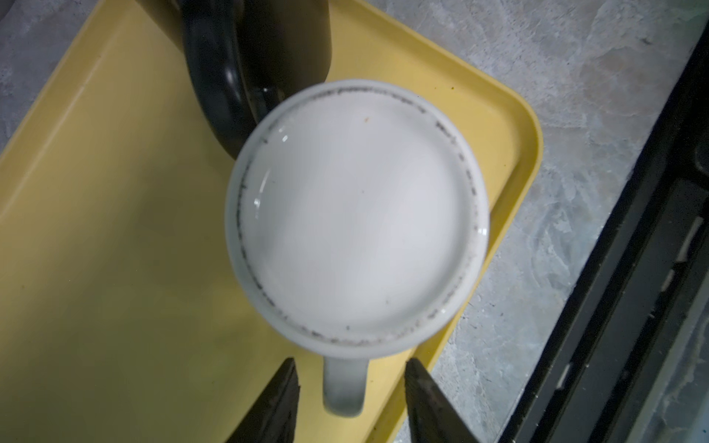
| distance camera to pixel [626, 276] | 0.15 m |
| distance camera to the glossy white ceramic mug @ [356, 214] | 0.07 m |
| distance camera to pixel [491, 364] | 0.15 m |
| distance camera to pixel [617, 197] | 0.16 m |
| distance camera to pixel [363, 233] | 0.07 m |
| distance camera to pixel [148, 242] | 0.15 m |
